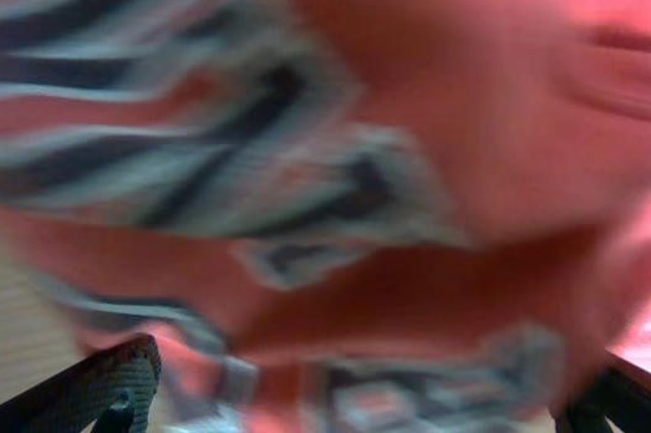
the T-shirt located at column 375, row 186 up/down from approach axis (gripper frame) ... up by 2 centimeters
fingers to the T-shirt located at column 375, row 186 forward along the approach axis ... 5 centimeters
